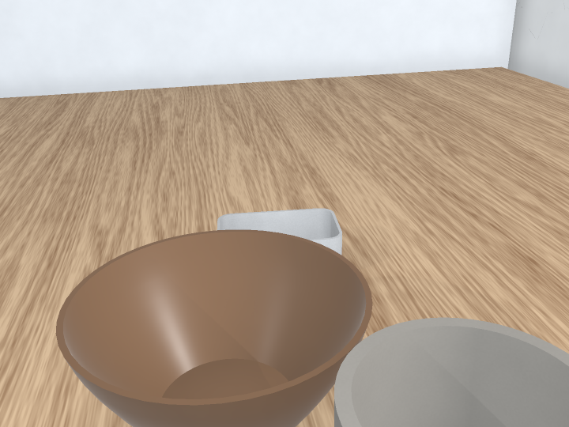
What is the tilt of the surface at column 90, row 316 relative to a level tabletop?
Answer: About 67 degrees.
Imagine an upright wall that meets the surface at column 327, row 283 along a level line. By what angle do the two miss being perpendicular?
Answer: About 67 degrees.
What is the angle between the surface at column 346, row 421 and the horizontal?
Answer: About 0 degrees.
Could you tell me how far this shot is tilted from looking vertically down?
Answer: About 66 degrees.
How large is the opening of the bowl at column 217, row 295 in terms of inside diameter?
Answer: About 11.4 centimetres.
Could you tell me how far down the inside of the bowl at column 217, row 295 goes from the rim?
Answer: About 5.3 centimetres.
